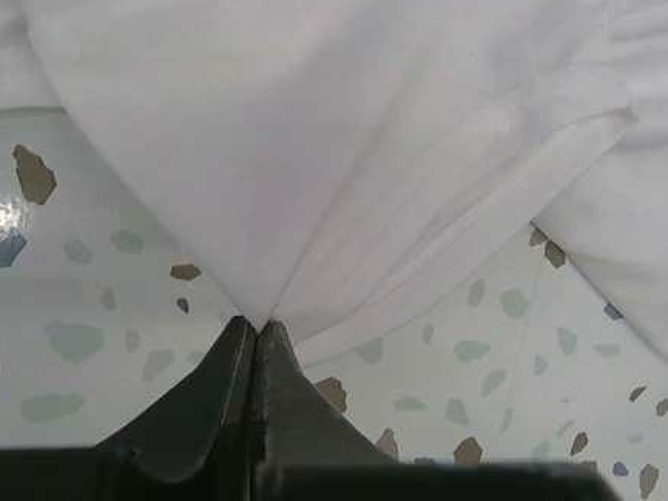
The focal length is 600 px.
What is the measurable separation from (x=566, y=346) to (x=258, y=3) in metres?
0.199

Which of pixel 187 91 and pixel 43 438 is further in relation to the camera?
pixel 43 438

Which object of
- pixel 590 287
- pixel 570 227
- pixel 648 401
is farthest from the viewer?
pixel 648 401

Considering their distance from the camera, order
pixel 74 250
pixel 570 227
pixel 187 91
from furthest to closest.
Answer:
1. pixel 570 227
2. pixel 74 250
3. pixel 187 91

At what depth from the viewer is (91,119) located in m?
0.166

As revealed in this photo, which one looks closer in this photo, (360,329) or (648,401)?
(360,329)

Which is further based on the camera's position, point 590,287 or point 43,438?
point 590,287

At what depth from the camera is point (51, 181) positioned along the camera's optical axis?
18.7cm

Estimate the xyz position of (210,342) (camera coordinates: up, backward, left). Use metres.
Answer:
(-0.034, -0.219, 0.046)

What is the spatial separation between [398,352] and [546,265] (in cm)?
7.3

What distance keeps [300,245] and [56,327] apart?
0.092 metres

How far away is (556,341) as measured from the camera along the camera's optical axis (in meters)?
0.272

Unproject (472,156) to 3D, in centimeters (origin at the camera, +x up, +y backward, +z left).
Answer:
(3.0, -19.1, -4.3)

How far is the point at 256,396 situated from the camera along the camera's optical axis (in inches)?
3.76

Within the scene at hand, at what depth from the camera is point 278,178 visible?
17.5 centimetres

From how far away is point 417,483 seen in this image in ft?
0.110

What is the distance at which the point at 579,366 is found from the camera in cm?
28.1

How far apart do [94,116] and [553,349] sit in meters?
0.213

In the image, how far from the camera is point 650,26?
236 mm

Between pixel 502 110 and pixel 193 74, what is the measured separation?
0.097m

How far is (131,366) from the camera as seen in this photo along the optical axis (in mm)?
212

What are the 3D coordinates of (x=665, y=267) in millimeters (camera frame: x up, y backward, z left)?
(-7, -276, -147)

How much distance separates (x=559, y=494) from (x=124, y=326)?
0.637 ft
